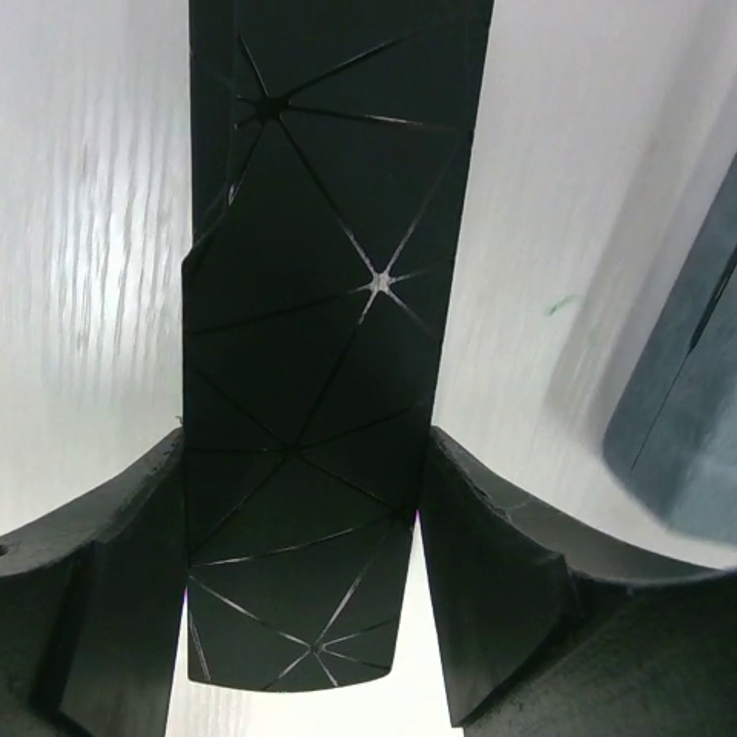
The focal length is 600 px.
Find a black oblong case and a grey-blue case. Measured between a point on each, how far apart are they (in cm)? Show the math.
Black oblong case: at (317, 383), depth ≈ 12.0 cm
Grey-blue case: at (730, 383), depth ≈ 13.0 cm
Gap across the image ≈ 9.0 cm
Depth gap = 13.0 - 12.0 = 1.0 cm
Total distance = sqrt(gap across the image^2 + depth gap^2) = sqrt(9.0^2 + 1.0^2) = 9.1 cm
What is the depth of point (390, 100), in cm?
10.3
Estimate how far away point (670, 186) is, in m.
0.145
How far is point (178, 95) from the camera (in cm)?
13.3
